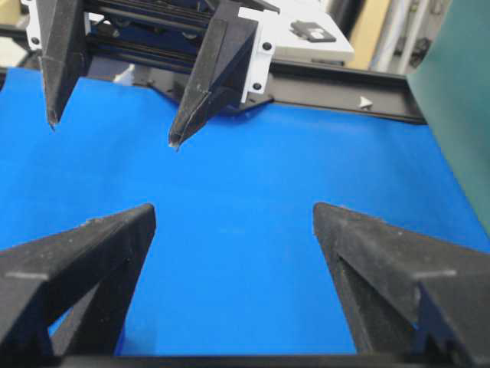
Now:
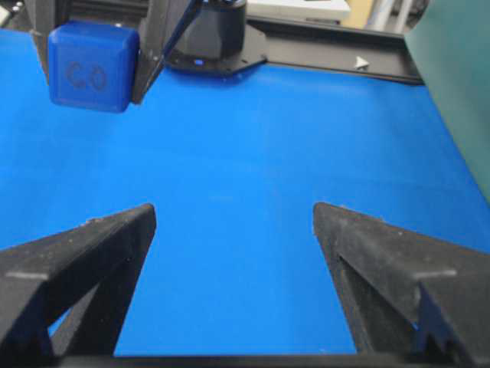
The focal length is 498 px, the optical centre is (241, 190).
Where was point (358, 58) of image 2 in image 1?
[362, 98]
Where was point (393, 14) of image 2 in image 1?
[396, 54]
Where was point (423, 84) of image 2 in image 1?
[425, 124]
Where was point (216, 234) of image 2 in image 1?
[223, 267]
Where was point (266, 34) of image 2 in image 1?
[273, 75]
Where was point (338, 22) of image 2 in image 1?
[343, 63]
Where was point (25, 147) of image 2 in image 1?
[40, 180]
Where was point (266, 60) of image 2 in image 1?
[272, 100]
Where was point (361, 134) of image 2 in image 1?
[366, 171]
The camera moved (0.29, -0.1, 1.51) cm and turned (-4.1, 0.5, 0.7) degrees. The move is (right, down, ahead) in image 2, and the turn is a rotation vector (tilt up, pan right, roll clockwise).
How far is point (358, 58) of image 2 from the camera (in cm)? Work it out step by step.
Same point in image 1: (362, 98)
Lens distortion: small
Without the rotation = (362, 98) rotated by (4.1, -0.5, -0.7) degrees = (358, 59)
Parallax in y = 59 - 58 = 1 px, too small to triangulate
Estimated depth ≈ 81.5 cm
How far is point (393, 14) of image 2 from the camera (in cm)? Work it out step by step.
Same point in image 1: (396, 54)
Lens distortion: small
Without the rotation = (396, 54) rotated by (4.1, -0.5, -0.7) degrees = (393, 13)
Parallax in y = 13 - 14 = -1 px, too small to triangulate
Estimated depth ≈ 244.7 cm
